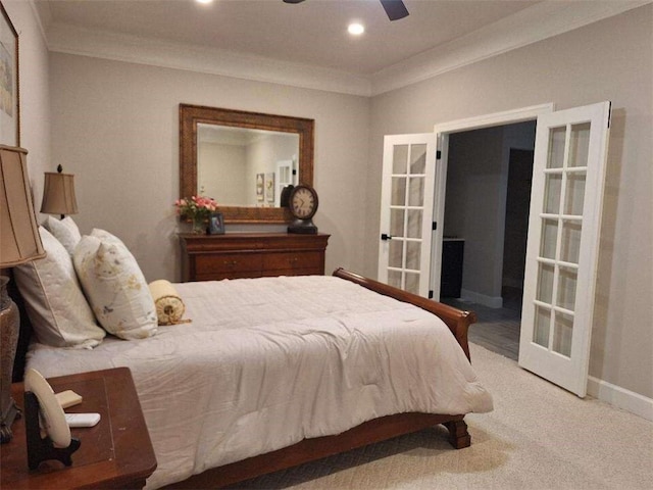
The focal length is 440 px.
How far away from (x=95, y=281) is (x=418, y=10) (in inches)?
119

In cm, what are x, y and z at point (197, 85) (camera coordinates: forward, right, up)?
(449, -133, 165)

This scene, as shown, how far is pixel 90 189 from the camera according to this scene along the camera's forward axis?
4.16 metres

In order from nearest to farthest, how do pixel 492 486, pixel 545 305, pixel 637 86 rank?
pixel 492 486
pixel 637 86
pixel 545 305

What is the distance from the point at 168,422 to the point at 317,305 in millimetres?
1083

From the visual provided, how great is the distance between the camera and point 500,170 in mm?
5516

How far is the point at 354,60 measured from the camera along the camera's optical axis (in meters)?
4.68

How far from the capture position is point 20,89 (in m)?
2.59

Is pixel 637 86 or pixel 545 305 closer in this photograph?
pixel 637 86

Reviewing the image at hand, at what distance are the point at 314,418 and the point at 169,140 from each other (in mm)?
3468

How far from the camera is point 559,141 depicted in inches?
128

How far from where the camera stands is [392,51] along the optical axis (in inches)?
172

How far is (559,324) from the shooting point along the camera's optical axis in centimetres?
324

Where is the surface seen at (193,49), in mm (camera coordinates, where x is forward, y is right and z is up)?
(4359, -1333, 1956)

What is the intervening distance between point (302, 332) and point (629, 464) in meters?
1.86

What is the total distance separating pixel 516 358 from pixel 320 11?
10.8 ft

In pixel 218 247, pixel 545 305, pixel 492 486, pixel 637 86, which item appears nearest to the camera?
pixel 492 486

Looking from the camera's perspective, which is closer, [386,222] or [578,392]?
[578,392]

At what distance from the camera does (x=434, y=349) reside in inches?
87.1

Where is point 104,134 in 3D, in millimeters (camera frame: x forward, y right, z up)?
(4172, -2126, 1061)

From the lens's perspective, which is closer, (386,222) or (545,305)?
(545,305)

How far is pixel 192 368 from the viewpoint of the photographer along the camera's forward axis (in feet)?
5.72

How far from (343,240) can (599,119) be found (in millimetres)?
3163
